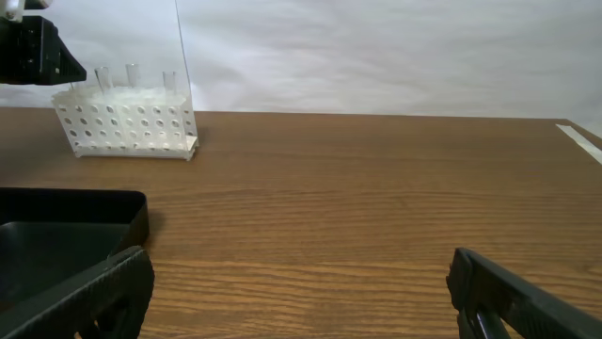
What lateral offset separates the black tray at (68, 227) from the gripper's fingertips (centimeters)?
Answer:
Left by 26.7cm
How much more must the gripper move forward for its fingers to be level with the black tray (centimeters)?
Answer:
16.1cm
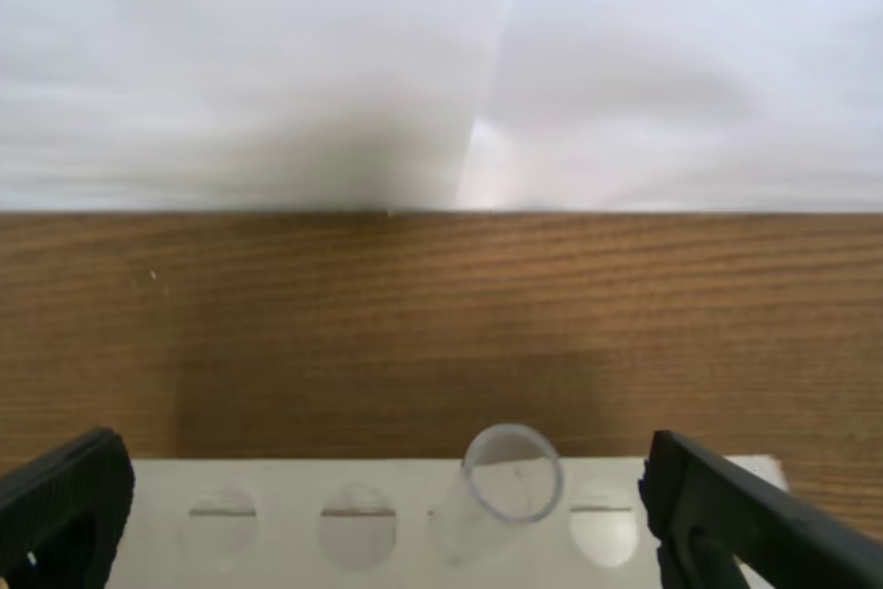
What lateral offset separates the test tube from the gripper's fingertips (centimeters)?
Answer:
Right by 1.8cm
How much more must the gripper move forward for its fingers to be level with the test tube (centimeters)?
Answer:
0.9cm
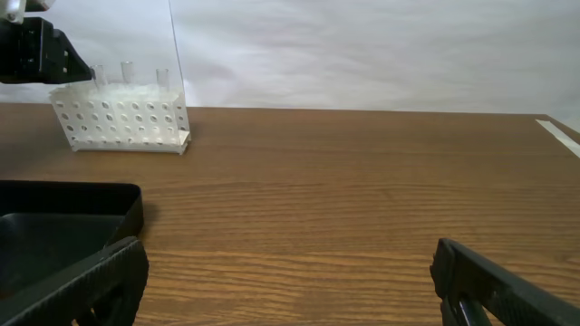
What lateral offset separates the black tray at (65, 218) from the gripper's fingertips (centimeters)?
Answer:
Left by 26.7cm
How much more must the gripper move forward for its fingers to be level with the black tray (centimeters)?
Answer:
16.1cm
